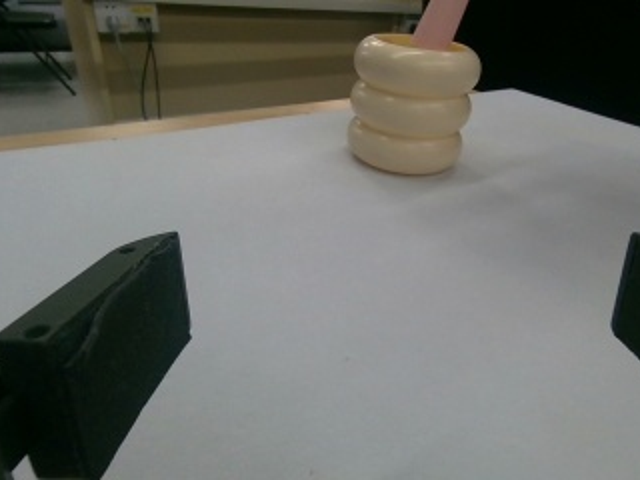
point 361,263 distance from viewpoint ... 25.6 cm
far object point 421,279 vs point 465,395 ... Point 421,279
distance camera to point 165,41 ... 143.5 cm
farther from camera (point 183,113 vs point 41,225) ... Point 183,113
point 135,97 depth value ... 147.7 cm
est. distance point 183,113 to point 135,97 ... 15.7 cm
